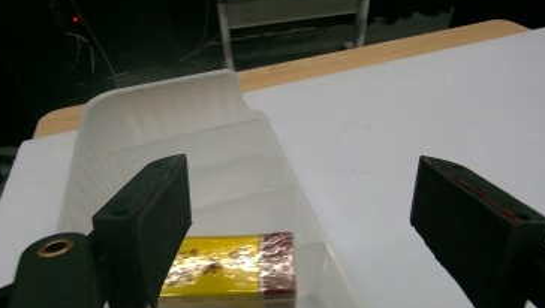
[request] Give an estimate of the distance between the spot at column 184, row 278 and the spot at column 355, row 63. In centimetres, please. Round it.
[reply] My estimate is 45 centimetres.
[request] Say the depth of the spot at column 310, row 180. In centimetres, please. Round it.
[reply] I'd say 30 centimetres.
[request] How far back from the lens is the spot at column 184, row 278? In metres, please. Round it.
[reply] About 0.11 metres from the camera.
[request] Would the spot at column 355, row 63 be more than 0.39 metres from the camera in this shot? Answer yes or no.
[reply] yes
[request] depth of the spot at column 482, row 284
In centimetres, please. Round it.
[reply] The depth is 7 centimetres.
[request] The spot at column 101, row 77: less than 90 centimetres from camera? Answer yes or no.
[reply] no
